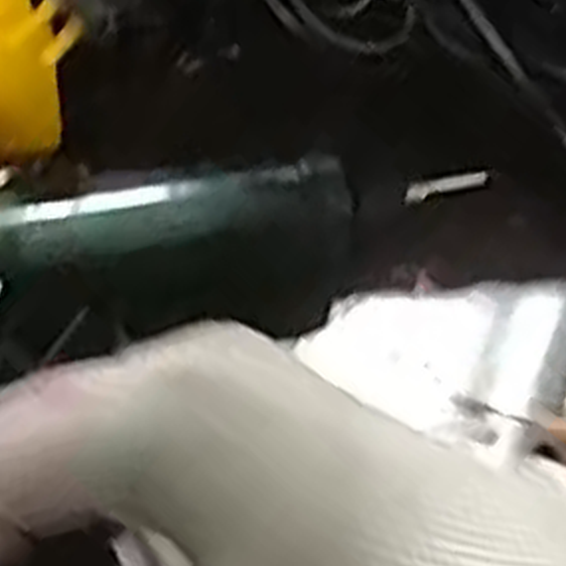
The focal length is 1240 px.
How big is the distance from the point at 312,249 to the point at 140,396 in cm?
20.1

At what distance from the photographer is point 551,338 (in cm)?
43.3

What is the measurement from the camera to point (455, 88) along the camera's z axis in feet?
1.486

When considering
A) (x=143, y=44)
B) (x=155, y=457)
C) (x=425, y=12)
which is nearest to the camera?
(x=155, y=457)

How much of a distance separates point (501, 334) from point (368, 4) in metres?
0.124

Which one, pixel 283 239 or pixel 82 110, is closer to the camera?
pixel 283 239

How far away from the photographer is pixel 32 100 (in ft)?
1.353

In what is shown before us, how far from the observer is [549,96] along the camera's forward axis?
439 millimetres

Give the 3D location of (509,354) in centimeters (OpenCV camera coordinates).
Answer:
(7.6, 2.4, 42.8)

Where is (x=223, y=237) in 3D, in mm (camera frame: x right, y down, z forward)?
(-19, -15, 403)

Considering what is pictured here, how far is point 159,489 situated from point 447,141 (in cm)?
27.5

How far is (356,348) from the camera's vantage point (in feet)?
1.391

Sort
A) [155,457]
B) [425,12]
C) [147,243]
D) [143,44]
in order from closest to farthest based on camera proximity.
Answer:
[155,457] < [147,243] < [425,12] < [143,44]

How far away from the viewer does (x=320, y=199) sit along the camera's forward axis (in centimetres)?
41.5

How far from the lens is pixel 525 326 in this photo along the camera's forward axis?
1.429 ft

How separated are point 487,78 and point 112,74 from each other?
0.147 m

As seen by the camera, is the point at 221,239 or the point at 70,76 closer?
the point at 221,239

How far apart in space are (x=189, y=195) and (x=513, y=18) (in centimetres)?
12.8

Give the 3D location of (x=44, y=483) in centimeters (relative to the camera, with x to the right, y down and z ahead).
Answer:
(-4.3, 3.6, 22.3)

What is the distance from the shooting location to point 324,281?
1.376ft

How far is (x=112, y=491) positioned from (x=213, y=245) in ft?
0.615

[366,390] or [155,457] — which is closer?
[155,457]

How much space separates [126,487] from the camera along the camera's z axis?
8.68 inches
